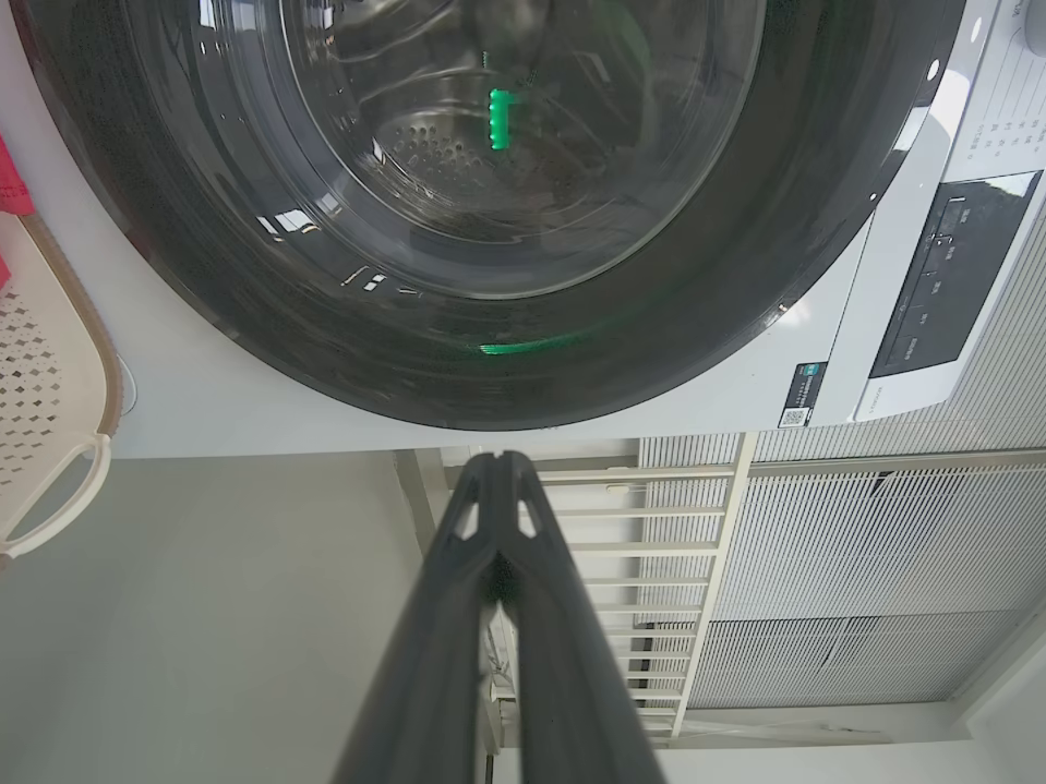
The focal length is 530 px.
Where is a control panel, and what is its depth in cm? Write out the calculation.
Location: (954, 274)
Opposite edges: (910, 371), (992, 176)
Size in pixels = √((992 - 910)² + (371 - 176)²) = 212 px
Actual size ≈ 18.4 cm
Distance from the camera = focal length · actual size / size in pixels = 530 · 18.4 / 212 = 46.0 cm
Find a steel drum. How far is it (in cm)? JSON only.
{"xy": [453, 153], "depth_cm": 39.1}
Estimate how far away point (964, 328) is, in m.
0.504
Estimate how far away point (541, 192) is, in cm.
39.7
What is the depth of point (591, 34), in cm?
34.0
